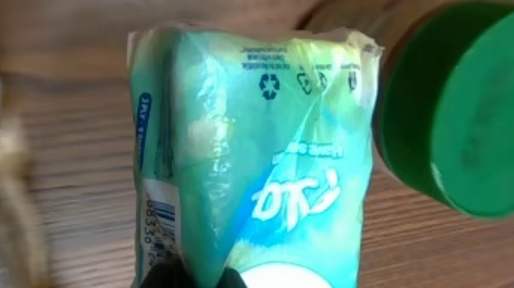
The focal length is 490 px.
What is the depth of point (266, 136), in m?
0.087
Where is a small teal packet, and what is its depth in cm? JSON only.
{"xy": [254, 106], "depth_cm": 8.6}
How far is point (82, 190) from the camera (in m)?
0.194
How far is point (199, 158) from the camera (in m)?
0.082
